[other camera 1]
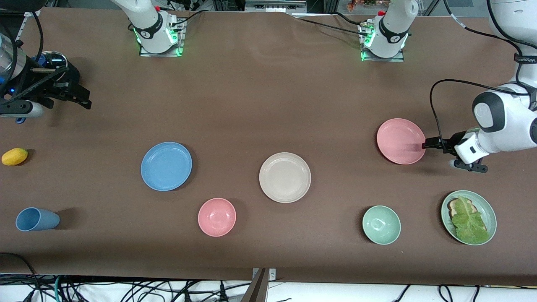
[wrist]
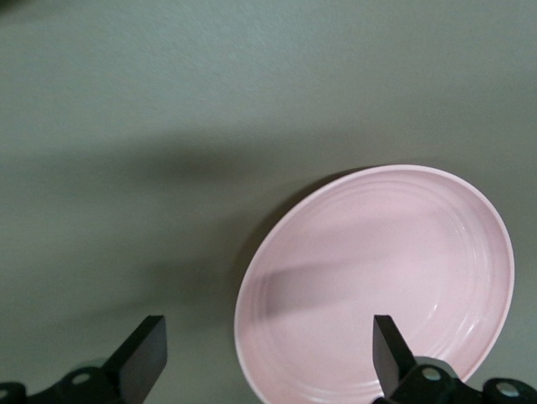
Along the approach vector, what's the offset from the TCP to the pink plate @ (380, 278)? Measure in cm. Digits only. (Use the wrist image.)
8.6

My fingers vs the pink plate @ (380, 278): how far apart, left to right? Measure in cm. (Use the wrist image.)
7.3 to the right

